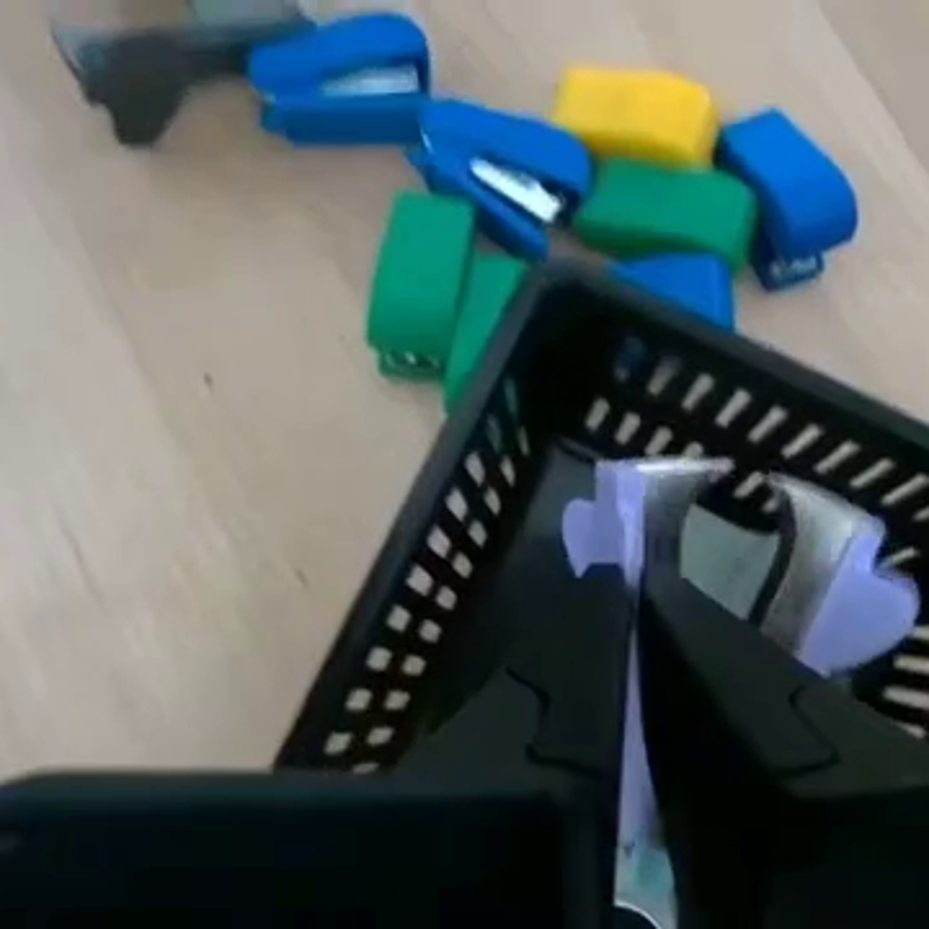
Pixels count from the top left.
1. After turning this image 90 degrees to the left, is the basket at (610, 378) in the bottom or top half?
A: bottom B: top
B
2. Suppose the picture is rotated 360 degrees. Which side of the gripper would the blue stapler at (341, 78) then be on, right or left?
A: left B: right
A
